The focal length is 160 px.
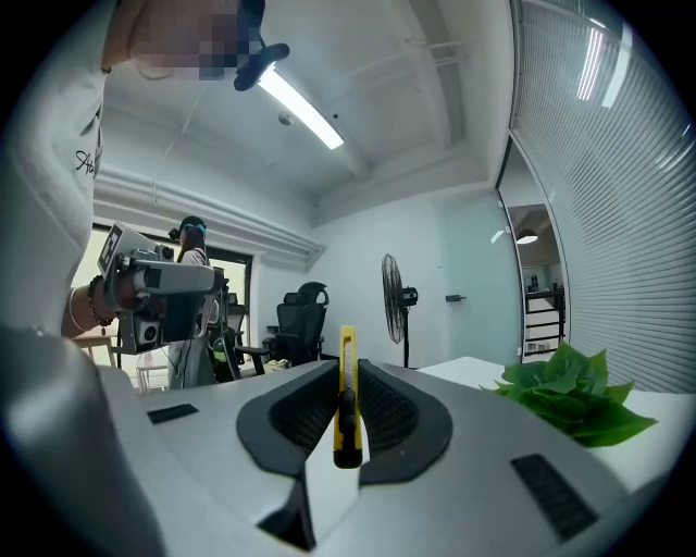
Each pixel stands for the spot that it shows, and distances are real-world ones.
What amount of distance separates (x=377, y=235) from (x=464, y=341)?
1852mm

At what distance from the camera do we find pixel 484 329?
1543 mm

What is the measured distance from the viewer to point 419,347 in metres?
1.925

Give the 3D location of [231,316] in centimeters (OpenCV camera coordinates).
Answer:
(-145.7, 44.1, 172.2)

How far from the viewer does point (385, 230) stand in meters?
2.371

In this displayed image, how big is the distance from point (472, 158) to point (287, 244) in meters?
3.281

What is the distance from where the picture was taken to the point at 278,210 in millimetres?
2587

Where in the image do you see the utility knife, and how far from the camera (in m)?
(347, 397), 0.092 m

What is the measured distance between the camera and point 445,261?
6.129ft

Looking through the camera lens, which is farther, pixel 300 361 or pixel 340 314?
pixel 340 314

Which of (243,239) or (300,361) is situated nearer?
(300,361)

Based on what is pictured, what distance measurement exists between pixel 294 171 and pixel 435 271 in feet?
9.352

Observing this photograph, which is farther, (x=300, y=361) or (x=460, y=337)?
(x=460, y=337)

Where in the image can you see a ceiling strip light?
(302, 107)

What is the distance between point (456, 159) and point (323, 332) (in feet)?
11.681

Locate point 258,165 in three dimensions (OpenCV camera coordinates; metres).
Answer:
(-1.546, -1.910, 2.211)

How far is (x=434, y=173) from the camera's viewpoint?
80.86 inches

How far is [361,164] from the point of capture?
2399 mm

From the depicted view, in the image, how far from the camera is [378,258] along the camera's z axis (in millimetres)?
2375
